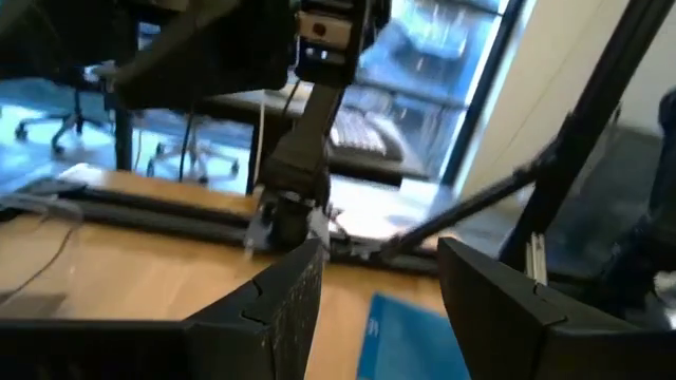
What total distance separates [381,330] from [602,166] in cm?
165.3

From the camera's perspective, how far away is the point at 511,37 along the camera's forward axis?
109.52 inches

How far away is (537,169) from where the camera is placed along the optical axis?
48.4 centimetres

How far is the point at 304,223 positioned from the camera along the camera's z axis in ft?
1.636

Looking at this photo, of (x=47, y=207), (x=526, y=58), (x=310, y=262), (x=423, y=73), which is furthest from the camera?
(x=423, y=73)

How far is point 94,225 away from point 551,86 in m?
2.911

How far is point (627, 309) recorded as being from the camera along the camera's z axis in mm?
599

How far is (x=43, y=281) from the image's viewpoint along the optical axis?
14.65 inches

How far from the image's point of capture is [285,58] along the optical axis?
162mm

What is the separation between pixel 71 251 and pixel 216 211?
0.192m

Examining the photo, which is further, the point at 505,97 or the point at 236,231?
the point at 505,97

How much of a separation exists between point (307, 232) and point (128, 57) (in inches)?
14.31

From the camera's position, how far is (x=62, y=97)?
2708 millimetres

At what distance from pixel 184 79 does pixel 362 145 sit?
2.477ft

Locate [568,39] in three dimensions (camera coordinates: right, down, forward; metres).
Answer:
(1.602, -1.085, 2.379)

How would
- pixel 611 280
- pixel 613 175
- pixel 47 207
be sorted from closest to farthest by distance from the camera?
1. pixel 47 207
2. pixel 611 280
3. pixel 613 175

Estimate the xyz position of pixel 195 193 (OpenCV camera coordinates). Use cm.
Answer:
(-25.9, 0.0, 60.8)

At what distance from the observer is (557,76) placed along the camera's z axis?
2.479 m

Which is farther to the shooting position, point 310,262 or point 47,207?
point 47,207

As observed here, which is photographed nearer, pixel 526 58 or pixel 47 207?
pixel 47 207

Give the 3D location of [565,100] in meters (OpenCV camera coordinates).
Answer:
(1.668, -0.690, 2.516)

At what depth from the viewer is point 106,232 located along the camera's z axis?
0.472 m

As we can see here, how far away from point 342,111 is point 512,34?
2339 millimetres
